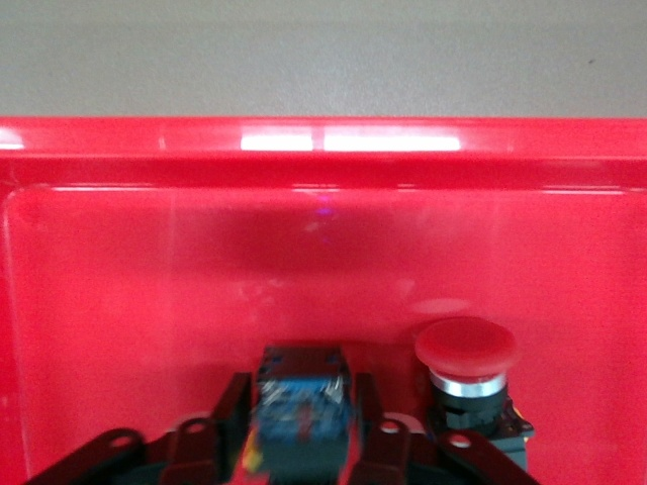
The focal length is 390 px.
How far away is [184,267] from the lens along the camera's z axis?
16.5cm

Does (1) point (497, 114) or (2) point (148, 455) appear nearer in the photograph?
(2) point (148, 455)

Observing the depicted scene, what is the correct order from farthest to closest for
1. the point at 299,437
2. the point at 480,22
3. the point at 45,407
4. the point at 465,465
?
the point at 45,407 → the point at 480,22 → the point at 299,437 → the point at 465,465

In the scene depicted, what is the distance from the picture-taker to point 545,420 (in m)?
0.17

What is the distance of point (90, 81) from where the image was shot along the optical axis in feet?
0.51

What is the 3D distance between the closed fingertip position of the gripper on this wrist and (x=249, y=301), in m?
0.04

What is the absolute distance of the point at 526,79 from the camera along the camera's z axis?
0.15 metres

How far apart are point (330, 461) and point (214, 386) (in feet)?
0.21

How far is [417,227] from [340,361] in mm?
62

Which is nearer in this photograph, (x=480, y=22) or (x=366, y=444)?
(x=366, y=444)

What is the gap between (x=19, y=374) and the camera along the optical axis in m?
0.17

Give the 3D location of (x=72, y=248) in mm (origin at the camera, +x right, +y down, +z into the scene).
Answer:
(-107, 0, 164)

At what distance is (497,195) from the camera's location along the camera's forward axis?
16.1 cm

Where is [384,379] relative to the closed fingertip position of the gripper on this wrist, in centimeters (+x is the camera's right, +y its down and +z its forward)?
(3.6, -0.4, 0.8)

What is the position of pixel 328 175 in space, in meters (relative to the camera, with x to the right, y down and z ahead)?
(0.001, -0.028, 0.152)

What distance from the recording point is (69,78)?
6.15 inches

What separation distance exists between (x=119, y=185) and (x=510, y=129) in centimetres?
14.9

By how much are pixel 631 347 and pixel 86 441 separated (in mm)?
246

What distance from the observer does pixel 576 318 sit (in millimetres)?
168

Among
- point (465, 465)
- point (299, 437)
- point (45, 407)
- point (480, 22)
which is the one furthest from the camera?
point (45, 407)

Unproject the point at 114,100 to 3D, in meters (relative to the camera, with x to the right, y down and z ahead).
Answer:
(-0.086, -0.059, 0.157)

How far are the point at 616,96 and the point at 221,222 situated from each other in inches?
6.58

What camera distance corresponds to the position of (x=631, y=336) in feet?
0.55

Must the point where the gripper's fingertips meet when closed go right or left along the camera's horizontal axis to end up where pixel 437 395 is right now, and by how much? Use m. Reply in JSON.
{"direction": "right", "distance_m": 0.053}

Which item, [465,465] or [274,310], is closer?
[465,465]

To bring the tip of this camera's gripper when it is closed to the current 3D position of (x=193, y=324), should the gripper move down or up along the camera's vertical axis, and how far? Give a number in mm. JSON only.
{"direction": "up", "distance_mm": 29}

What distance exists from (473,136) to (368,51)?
2.25 inches
